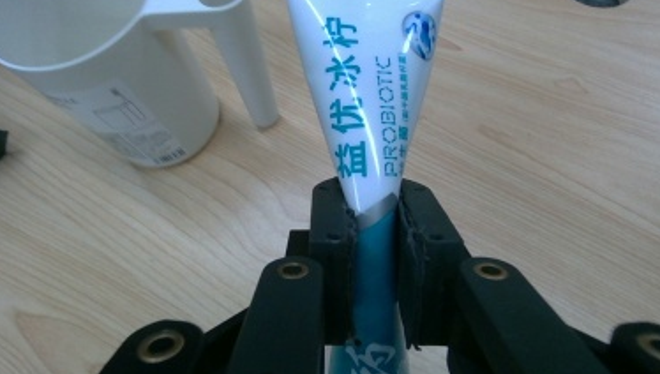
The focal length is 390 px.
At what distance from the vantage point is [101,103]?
171 mm

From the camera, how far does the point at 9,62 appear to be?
0.153 metres

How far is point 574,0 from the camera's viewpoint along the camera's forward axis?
0.893 feet

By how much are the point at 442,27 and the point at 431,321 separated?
246mm

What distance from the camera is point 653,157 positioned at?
8.67 inches

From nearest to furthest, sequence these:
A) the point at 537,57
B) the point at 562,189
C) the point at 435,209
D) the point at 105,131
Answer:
the point at 435,209
the point at 105,131
the point at 562,189
the point at 537,57

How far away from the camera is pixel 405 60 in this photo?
8.8 cm

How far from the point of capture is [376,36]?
0.087 meters

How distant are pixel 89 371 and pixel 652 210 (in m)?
0.310

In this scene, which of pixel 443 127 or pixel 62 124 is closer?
pixel 443 127

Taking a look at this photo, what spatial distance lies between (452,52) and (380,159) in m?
0.206

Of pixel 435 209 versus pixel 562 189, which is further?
pixel 562 189

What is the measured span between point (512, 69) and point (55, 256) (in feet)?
0.999

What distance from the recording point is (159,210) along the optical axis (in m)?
0.227

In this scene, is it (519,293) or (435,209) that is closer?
(519,293)

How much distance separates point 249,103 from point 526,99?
0.173m

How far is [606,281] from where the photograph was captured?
0.195 metres

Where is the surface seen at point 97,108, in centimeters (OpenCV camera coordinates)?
(-10.5, -3.5, 17.3)

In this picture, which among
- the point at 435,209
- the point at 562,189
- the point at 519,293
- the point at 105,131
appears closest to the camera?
the point at 519,293

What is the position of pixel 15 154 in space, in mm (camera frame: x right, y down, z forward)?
(-208, -22, 254)

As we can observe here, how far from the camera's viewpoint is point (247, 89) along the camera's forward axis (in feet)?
0.681

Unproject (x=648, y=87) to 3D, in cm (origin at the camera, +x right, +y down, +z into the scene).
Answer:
(20.3, -6.4, 23.9)

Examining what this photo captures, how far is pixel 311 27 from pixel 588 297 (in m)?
0.195
